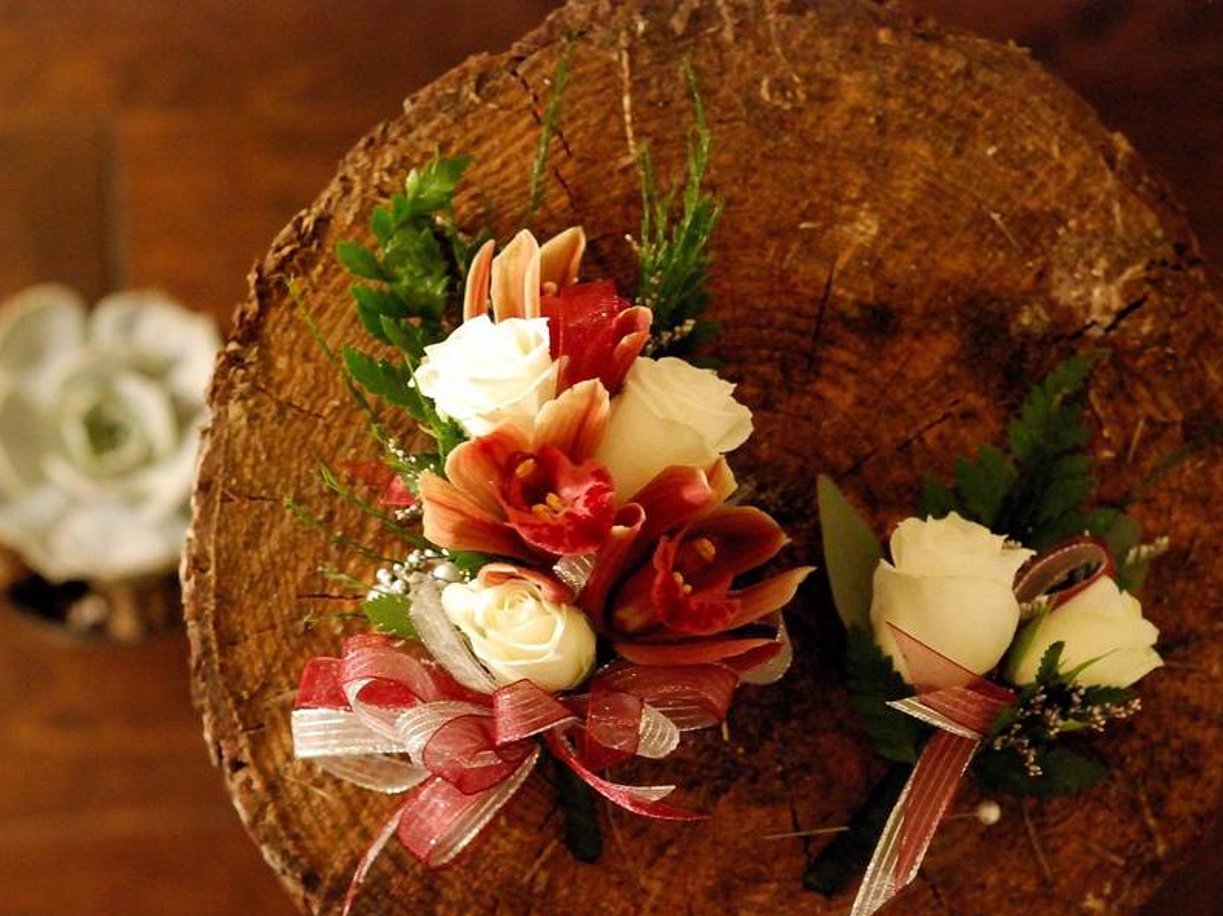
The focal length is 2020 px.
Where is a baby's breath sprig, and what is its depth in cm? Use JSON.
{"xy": [1044, 728], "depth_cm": 48.6}
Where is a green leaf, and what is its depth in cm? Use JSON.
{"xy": [677, 242], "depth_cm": 48.0}
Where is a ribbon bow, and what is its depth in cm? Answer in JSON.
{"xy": [489, 728], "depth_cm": 46.9}
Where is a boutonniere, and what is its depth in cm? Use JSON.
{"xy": [986, 636], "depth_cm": 47.9}
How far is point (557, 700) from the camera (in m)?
0.459
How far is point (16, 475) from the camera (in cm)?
65.7
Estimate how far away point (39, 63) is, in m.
0.708
